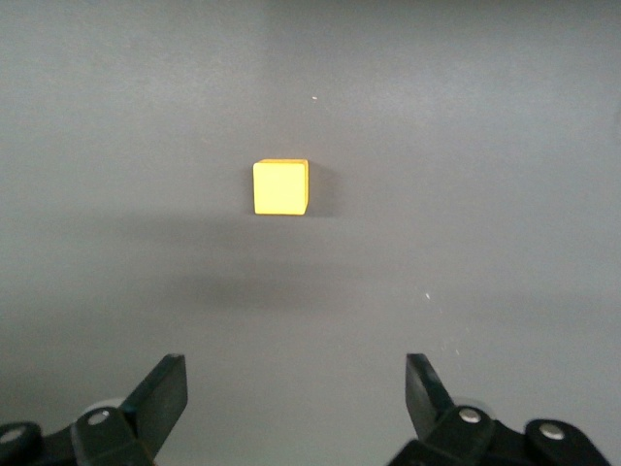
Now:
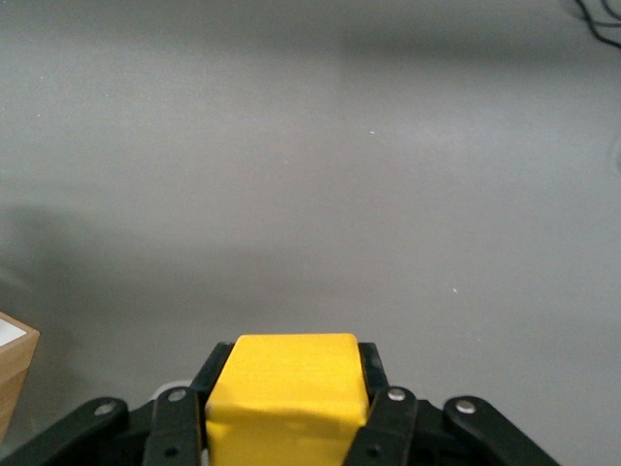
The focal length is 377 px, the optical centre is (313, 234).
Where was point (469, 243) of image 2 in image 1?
[443, 237]
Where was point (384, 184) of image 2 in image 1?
[334, 166]
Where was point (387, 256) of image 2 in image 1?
[342, 257]
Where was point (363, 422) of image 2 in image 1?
on the gripper
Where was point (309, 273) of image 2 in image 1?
[245, 282]
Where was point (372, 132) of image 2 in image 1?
[314, 97]
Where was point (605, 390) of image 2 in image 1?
[605, 402]
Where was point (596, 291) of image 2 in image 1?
[596, 289]
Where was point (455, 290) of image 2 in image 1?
[428, 295]
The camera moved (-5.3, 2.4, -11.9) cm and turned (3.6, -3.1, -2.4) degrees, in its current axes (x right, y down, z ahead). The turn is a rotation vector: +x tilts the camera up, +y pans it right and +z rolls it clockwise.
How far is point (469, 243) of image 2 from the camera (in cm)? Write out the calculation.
In image 1: (443, 237)
Lens distortion: small
With the camera's turn undone = (443, 237) rotated by (-3.6, 3.1, 2.4) degrees = (466, 267)
Shift in y = 267 - 243 = 24 px
Pixels from centre = 267 - 234 = 33 px
Depth = (focal length × move down - pixels from centre × move ahead) / shift = (377 × 2.4 - 33 × (-11.9)) / 24 = (904.8 - (-392.7)) / 24 = 1297.5 / 24 = 54.1 cm
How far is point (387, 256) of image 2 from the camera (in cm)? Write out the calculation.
In image 1: (342, 257)
Lens distortion: small
With the camera's turn undone = (342, 257) rotated by (-3.6, 3.1, 2.4) degrees = (361, 283)
Shift in y = 283 - 256 = 27 px
Pixels from centre = 283 - 234 = 49 px
Depth = (focal length × move down - pixels from centre × move ahead) / shift = (377 × 2.4 - 49 × (-11.9)) / 27 = (904.8 - (-583.1)) / 27 = 1487.9 / 27 = 55.1 cm
